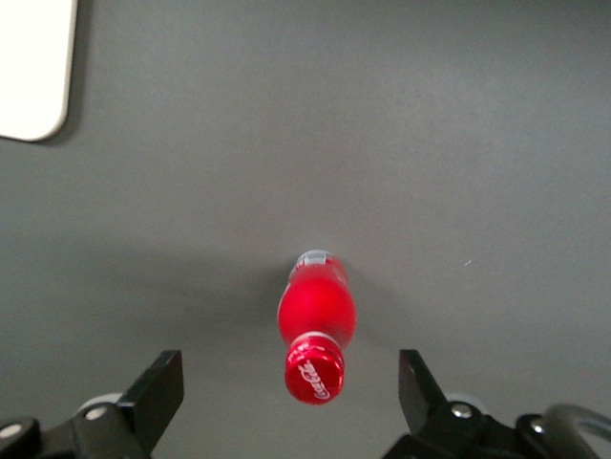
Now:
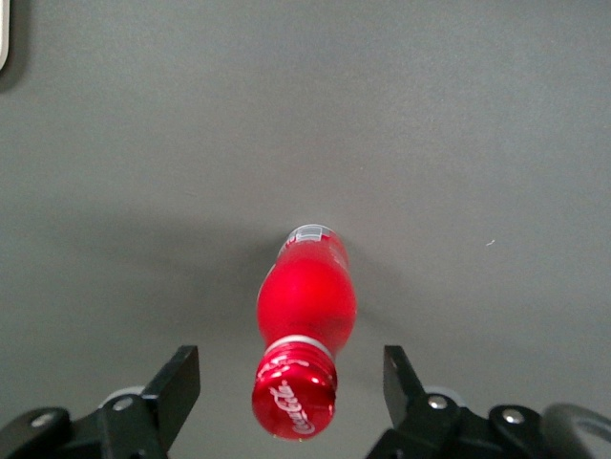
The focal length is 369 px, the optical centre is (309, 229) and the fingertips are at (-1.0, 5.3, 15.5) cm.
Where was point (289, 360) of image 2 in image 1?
[310, 347]
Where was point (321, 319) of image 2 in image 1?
[330, 322]
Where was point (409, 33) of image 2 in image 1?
[393, 93]
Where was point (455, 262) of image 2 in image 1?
[439, 280]
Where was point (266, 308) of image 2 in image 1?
[286, 315]
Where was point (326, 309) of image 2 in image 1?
[333, 315]
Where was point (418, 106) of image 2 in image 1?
[403, 151]
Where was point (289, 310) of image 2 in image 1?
[304, 317]
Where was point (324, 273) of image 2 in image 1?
[330, 289]
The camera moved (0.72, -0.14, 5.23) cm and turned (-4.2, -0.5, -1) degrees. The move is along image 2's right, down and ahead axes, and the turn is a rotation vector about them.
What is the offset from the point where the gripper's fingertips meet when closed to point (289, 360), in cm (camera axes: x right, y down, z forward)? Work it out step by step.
In image 1: (310, 347)
Lens distortion: small
Corrected for the turn = (310, 347) rotated by (4.2, 0.5, 1) degrees = (311, 318)
Shift in y = 318 - 360 = -42 px
Pixels from centre = 318 - 229 = 89 px
Depth = (focal length * move down - pixels from centre * move ahead) / shift = (369 * (-0.14) - 89 * 5.23) / (-42) = (-51.66 - 465.47) / (-42) = -517.13 / (-42) = 12.3 cm
Right of the camera = (x - centre x) * depth / focal length = (289 - 309) * 12.3 / 369 = -0.7 cm
Down from the camera = (y - centre y) * depth / focal length = (360 - 229) * 12.3 / 369 = 4.4 cm
Offset = (right, down, depth) - fingertips = (-0.7, 4.4, 12.3) - (-1.0, 5.3, 15.5) = (0.3, -0.9, -3.2) cm
If I closed now, would that point be between the fingertips? maybe
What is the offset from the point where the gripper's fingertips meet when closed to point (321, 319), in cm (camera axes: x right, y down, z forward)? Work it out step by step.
In image 1: (330, 322)
Lens distortion: small
Corrected for the turn = (330, 322) rotated by (4.2, 0.5, 1) degrees = (332, 294)
Shift in y = 294 - 319 = -25 px
Pixels from centre = 294 - 229 = 65 px
Depth = (focal length * move down - pixels from centre * move ahead) / shift = (369 * (-0.14) - 65 * 5.23) / (-25) = (-51.66 - 339.95) / (-25) = -391.61 / (-25) = 15.7 cm
Right of the camera = (x - centre x) * depth / focal length = (321 - 309) * 15.7 / 369 = 0.5 cm
Down from the camera = (y - centre y) * depth / focal length = (319 - 229) * 15.7 / 369 = 3.8 cm
Offset = (right, down, depth) - fingertips = (0.5, 3.8, 15.7) - (-1.0, 5.3, 15.5) = (1.5, -1.5, 0.2) cm
If I closed now, would that point be between the fingertips? maybe
